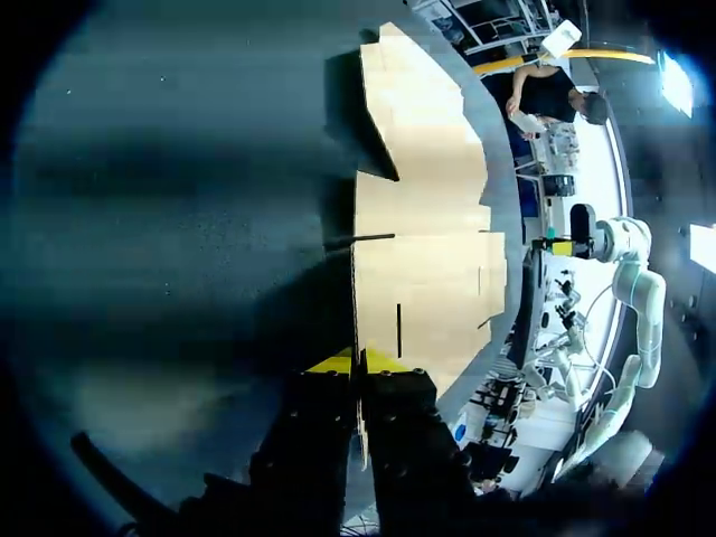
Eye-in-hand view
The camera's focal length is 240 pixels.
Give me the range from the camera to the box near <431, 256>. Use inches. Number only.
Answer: 7.1
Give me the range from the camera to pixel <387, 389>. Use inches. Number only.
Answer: 2.9
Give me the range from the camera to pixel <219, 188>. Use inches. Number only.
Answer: 3.4
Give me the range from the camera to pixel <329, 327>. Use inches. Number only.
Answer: 5.1
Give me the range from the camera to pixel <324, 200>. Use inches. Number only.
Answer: 5.0
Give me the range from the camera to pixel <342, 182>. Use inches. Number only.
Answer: 5.3
